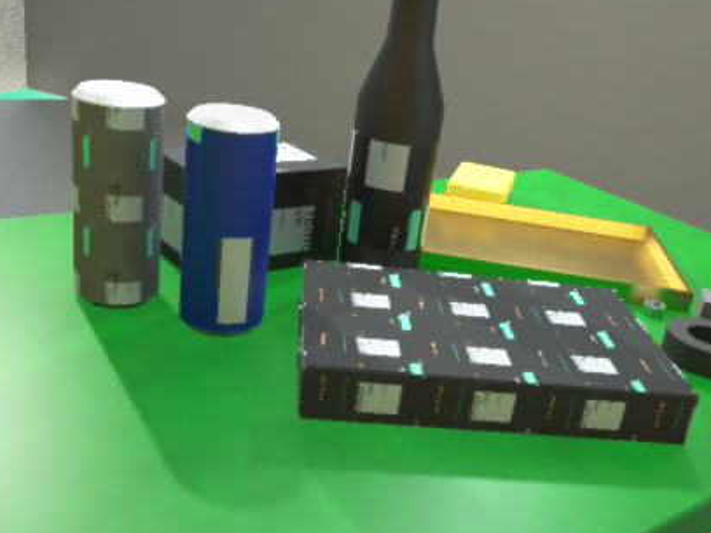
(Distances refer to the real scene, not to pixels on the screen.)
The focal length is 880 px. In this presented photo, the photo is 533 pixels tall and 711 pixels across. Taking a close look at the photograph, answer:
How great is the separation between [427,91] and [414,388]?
212 millimetres

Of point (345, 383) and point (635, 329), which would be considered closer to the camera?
point (345, 383)

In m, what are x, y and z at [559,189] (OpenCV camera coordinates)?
(0.230, -0.086, 0.980)

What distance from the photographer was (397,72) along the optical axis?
0.574m

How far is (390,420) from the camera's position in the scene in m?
0.472

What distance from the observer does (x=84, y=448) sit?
42.1 cm

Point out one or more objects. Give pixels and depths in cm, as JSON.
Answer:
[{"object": "book", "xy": [483, 357], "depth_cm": 49.0}, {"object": "tray", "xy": [551, 249], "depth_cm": 77.4}, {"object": "can", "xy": [117, 193], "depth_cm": 53.3}]

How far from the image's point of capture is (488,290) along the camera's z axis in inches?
23.01

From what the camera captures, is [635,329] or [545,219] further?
[545,219]

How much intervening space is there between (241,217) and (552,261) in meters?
0.329

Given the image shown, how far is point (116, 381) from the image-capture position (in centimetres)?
48.2

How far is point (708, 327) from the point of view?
1.996 ft

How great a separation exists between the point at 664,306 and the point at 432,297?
0.704 feet

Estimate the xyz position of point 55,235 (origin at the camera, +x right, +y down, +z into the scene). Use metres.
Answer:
(-0.224, -0.023, 0.668)

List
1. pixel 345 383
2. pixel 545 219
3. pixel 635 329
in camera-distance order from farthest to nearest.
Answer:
1. pixel 545 219
2. pixel 635 329
3. pixel 345 383

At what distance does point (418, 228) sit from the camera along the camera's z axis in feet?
2.016

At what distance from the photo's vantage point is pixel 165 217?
641mm

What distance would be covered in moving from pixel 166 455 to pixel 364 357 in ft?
0.380
